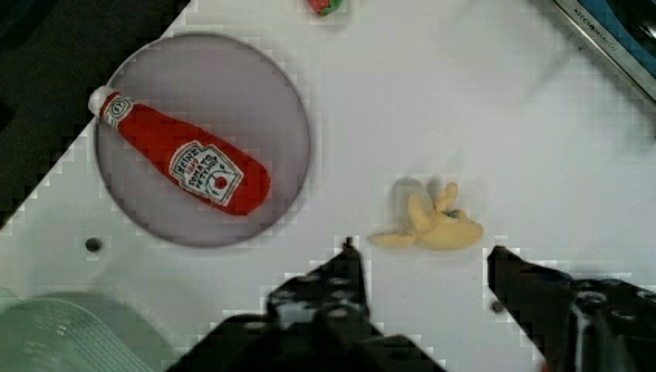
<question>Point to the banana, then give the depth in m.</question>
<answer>429,225, 0.561 meters</answer>
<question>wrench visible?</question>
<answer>nope</answer>
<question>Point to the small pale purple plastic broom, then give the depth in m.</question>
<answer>This photo doesn't show any small pale purple plastic broom.</answer>
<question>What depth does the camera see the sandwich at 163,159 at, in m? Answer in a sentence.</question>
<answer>I don't see a sandwich.</answer>
